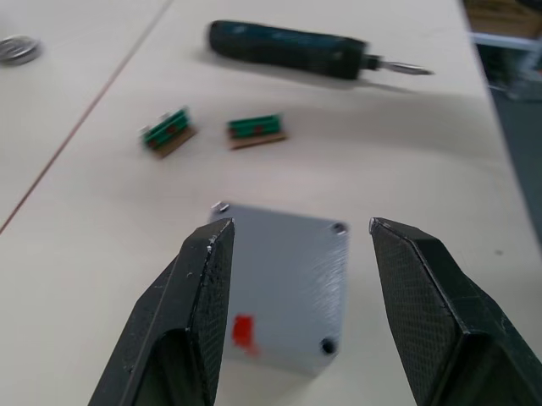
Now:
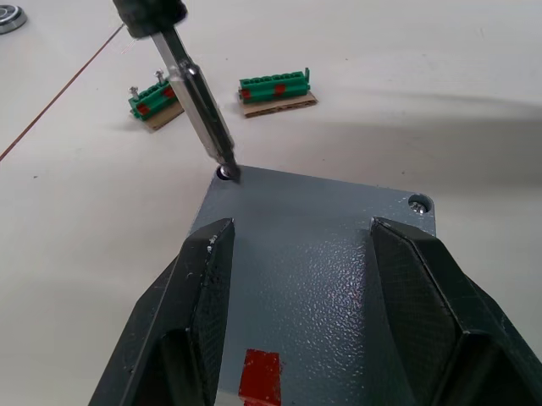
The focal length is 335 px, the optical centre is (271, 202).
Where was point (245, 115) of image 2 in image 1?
[232, 148]
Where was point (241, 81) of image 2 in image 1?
[229, 123]
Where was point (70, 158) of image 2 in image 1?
[97, 181]
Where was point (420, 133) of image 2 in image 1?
[361, 165]
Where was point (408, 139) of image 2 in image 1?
[352, 170]
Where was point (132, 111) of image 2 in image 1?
[145, 144]
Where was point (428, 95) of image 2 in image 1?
[370, 134]
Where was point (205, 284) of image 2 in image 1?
on the gripper
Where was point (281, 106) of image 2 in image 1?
[259, 142]
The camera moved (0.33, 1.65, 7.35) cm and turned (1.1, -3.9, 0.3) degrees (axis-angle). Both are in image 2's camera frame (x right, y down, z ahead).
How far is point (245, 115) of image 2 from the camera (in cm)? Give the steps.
In image 1: (232, 148)
Lens distortion: small
Without the rotation = (232, 148) rotated by (-1.1, 3.9, -0.3) degrees = (255, 155)
Shift in y = 155 - 115 = 40 px
Pixels from centre = 155 - 202 = -47 px
Depth = (focal length * move down - pixels from centre * move ahead) / shift = (335 * 1.65 - (-47) * 7.35) / 40 = (552.75 - (-345.45)) / 40 = 898.2 / 40 = 22.5 cm
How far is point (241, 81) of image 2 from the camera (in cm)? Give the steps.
In image 1: (229, 123)
Lens distortion: small
Without the rotation = (229, 123) rotated by (-1.1, 3.9, -0.3) degrees = (252, 130)
Shift in y = 130 - 81 = 49 px
Pixels from centre = 130 - 202 = -72 px
Depth = (focal length * move down - pixels from centre * move ahead) / shift = (335 * 1.65 - (-72) * 7.35) / 49 = (552.75 - (-529.2)) / 49 = 1081.95 / 49 = 22.1 cm
